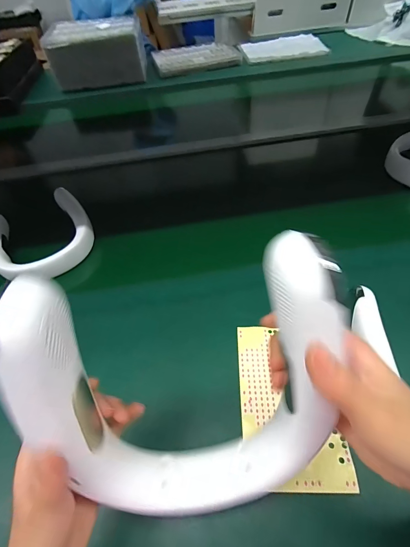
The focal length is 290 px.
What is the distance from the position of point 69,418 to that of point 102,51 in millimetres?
1256

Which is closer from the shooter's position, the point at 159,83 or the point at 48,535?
the point at 48,535

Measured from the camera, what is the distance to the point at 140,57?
3.385 feet

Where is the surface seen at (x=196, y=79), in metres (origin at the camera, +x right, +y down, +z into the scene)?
(-0.034, -0.773, 1.144)

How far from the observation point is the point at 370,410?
147mm

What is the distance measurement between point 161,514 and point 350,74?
176.5cm

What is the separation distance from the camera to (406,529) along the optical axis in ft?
0.906

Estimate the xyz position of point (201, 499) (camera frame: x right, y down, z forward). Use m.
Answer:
(-0.003, 0.175, 0.223)

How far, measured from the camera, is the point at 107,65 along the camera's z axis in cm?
105.8

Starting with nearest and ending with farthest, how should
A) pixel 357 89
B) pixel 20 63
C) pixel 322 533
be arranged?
1. pixel 322 533
2. pixel 20 63
3. pixel 357 89

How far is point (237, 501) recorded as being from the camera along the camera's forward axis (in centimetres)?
21.8

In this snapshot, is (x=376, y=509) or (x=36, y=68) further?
(x=36, y=68)

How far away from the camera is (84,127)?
1213mm

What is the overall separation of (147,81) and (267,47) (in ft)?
1.843

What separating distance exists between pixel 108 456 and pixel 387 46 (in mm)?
1552

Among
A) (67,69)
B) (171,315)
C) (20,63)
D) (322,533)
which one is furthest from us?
(20,63)

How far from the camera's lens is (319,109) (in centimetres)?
149.3

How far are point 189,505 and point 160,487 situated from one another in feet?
0.083

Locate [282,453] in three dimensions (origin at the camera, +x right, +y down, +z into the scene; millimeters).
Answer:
(59, 135, 216)

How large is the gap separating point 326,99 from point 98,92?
1.102 meters

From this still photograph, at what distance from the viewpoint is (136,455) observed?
233mm

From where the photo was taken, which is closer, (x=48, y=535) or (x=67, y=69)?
(x=48, y=535)

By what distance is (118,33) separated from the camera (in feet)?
3.285
